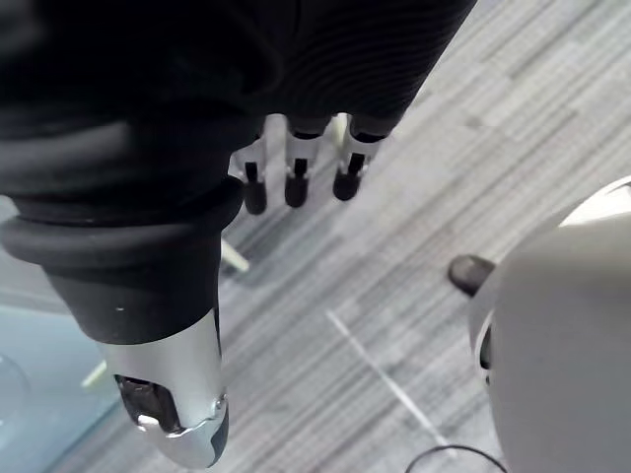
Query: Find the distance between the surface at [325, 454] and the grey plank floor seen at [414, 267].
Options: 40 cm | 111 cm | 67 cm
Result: 40 cm
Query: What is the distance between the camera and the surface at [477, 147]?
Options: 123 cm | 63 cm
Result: 63 cm
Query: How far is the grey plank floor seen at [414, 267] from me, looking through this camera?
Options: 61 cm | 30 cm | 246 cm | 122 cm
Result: 61 cm
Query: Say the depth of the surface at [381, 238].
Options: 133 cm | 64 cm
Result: 64 cm
